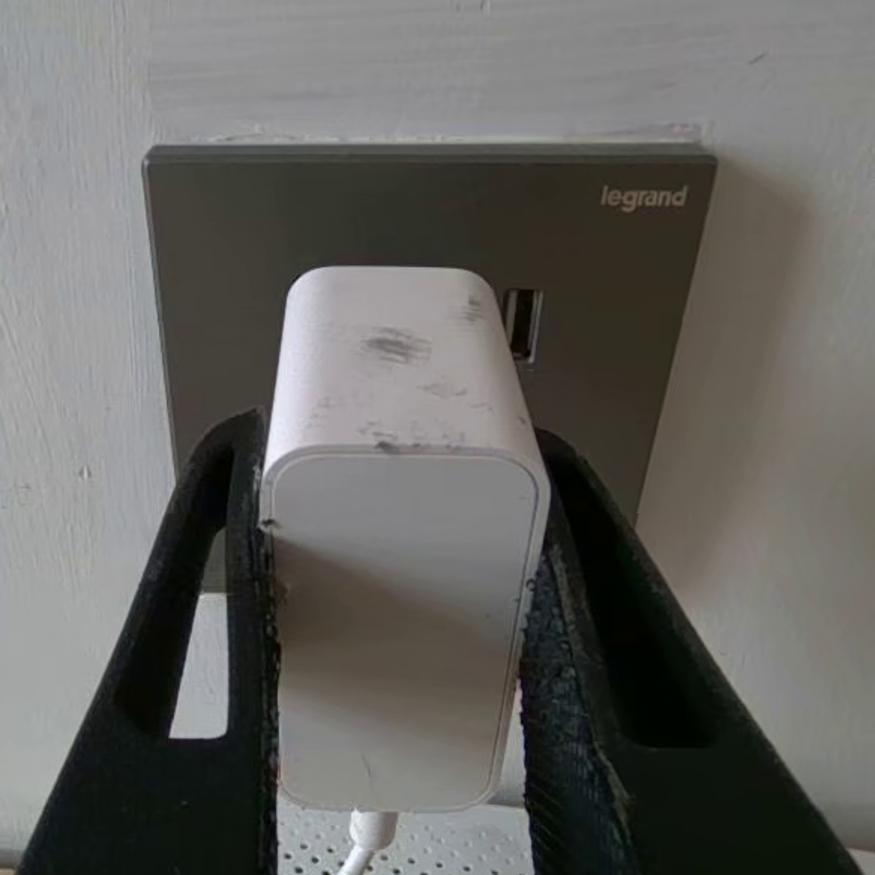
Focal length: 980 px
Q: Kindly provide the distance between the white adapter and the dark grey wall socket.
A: 6.2 cm.
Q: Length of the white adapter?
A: 7.3 cm.
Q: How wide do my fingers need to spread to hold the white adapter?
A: 2.8 cm.
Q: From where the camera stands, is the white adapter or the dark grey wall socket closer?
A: The white adapter.
